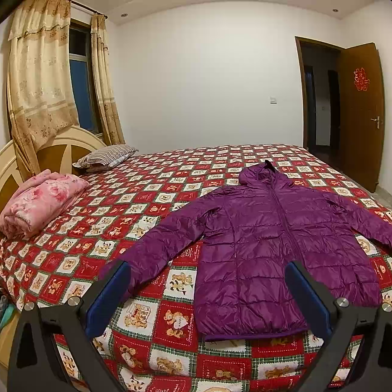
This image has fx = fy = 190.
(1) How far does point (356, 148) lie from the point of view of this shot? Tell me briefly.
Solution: Maybe 185.9 centimetres.
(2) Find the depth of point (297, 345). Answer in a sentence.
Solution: It's 20.1 centimetres away.
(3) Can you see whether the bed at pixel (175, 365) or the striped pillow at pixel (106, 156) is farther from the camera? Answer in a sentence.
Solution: The striped pillow is more distant.
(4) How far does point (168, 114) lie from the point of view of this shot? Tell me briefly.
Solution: 229.4 centimetres.
